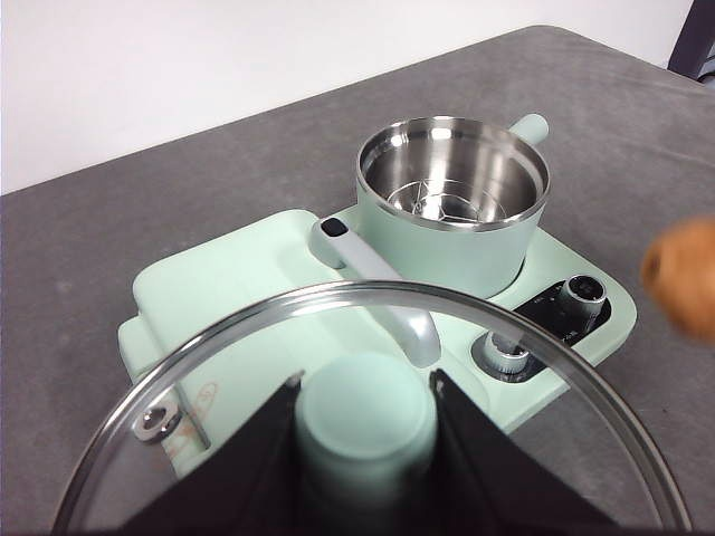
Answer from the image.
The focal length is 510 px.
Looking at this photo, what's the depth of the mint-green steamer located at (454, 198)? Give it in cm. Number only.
48.7
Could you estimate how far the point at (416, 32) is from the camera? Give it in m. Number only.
0.844
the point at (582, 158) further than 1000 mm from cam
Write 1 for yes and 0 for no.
0
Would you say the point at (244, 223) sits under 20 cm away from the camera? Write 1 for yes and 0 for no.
0
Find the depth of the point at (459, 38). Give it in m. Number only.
0.907
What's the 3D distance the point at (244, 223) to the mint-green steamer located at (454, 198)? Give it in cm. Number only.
24.3
